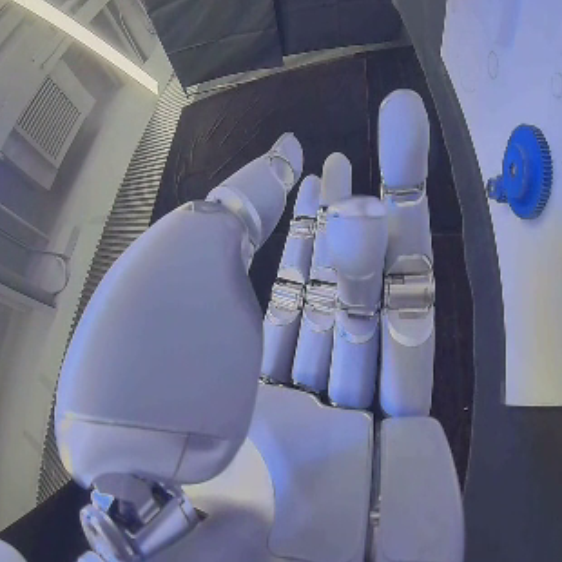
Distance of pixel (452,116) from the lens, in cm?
29.2cm

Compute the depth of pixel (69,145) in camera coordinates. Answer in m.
1.290m

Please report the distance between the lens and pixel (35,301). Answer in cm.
111.0cm

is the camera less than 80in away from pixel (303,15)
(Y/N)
Y

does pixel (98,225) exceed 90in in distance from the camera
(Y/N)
N

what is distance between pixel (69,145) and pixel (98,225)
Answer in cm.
59.5cm

